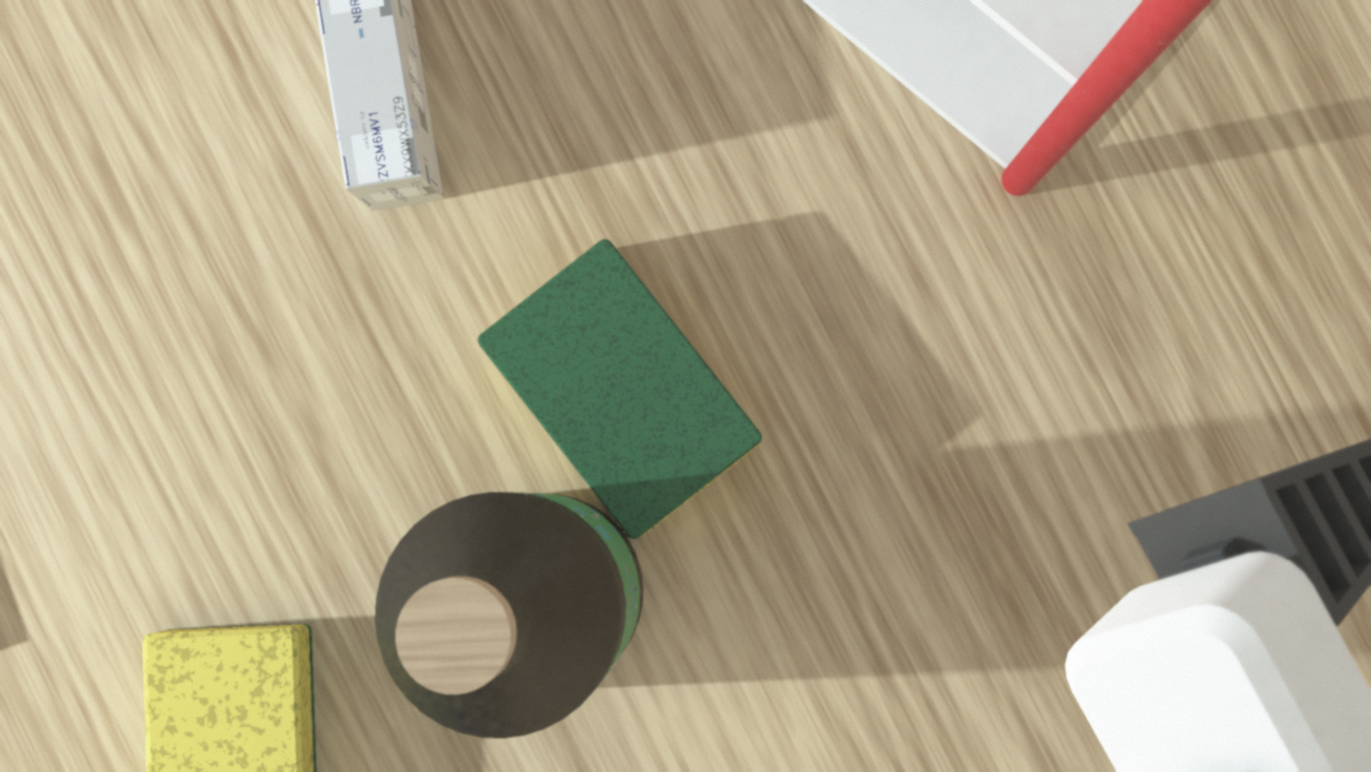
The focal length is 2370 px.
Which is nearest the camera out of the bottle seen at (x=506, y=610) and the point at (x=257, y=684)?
the bottle seen at (x=506, y=610)
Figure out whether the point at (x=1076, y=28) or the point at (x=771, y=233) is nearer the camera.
the point at (x=1076, y=28)
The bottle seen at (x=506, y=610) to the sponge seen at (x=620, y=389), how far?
27.0 cm
